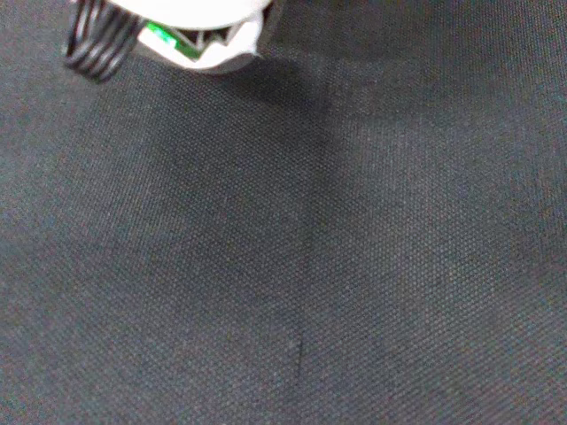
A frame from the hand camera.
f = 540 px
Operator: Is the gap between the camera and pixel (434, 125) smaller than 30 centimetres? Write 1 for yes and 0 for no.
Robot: 1
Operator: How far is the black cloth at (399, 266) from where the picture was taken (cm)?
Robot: About 10.4 centimetres from the camera.
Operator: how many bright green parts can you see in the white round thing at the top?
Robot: just one
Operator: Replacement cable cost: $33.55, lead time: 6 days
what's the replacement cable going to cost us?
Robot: $33.55
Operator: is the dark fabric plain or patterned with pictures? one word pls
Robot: Plain
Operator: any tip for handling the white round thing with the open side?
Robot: Keep clear of the exposed insides and don't tug on the black coiled part beside it.
